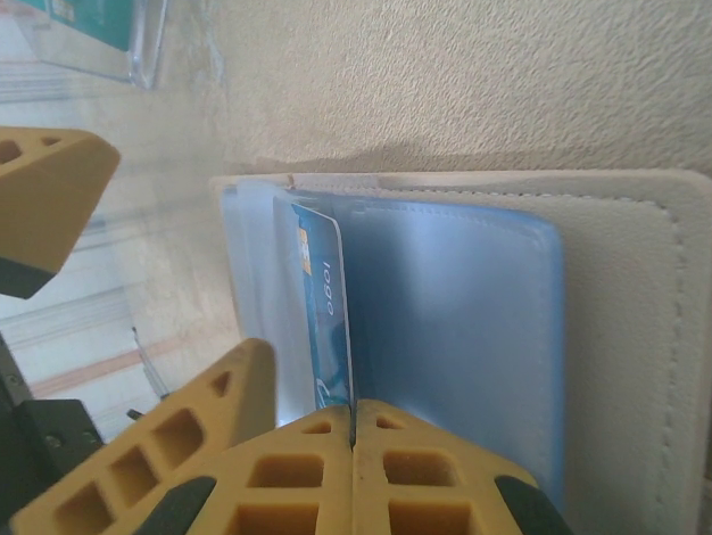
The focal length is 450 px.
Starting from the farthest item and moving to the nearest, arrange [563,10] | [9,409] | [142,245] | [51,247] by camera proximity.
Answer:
[142,245] → [51,247] → [9,409] → [563,10]

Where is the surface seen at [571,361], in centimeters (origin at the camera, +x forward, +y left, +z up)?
(7.1, -3.4, -1.5)

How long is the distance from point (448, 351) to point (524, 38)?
53 mm

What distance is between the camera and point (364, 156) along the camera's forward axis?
3.97 inches

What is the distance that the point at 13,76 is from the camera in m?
0.579

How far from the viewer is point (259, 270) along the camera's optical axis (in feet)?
0.502

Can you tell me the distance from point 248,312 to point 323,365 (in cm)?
7.1

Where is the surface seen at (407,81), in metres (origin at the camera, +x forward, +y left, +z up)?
(0.084, -0.010, 0.035)

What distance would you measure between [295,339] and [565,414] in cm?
9.0

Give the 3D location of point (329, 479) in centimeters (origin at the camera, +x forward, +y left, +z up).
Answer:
(6.3, 0.4, -3.0)

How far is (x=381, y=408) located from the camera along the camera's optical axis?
0.087 m

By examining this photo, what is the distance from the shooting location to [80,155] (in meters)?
0.153

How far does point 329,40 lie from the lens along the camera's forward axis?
0.100 m

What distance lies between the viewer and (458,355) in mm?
82

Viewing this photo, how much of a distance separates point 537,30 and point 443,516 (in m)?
0.068

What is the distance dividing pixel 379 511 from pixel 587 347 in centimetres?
3.9

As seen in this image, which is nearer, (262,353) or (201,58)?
(262,353)

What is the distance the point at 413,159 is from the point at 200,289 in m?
0.205

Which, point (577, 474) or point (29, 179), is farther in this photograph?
point (29, 179)

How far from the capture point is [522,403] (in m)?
0.073

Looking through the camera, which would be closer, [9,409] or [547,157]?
[547,157]

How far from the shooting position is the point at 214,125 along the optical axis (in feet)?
0.567

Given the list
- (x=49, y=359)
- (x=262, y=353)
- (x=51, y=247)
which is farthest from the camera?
(x=49, y=359)
